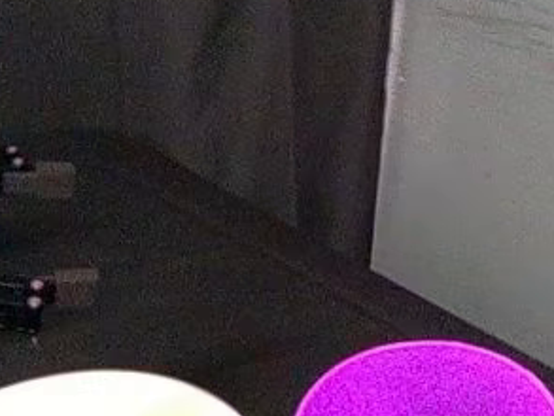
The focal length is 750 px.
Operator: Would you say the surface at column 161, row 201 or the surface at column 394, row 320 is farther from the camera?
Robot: The surface at column 161, row 201
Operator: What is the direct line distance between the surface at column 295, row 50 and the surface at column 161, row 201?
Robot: 29.2 cm
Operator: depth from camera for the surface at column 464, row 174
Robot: 85.9 cm
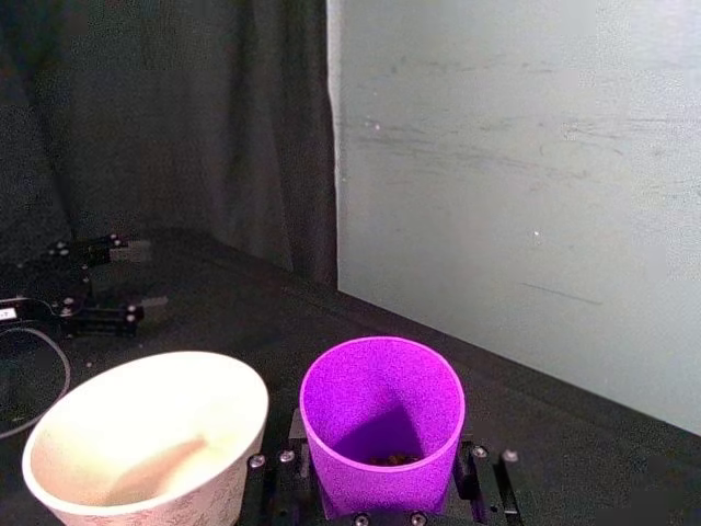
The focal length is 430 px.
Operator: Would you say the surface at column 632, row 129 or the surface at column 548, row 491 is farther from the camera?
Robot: The surface at column 632, row 129
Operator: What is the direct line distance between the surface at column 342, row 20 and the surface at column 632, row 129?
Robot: 54.1 cm
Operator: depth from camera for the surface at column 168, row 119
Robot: 77.2 cm
